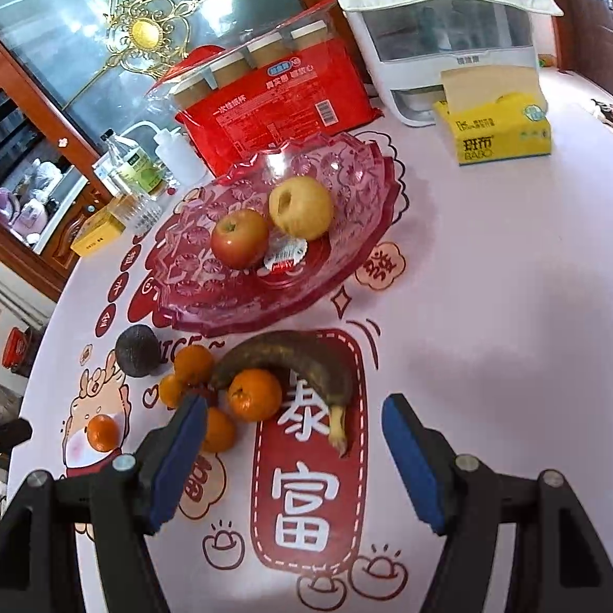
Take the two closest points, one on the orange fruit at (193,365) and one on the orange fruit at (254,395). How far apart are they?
approximately 49 mm
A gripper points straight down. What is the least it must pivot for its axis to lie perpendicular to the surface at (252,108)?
approximately 84 deg
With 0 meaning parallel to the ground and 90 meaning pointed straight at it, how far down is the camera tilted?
approximately 51 deg
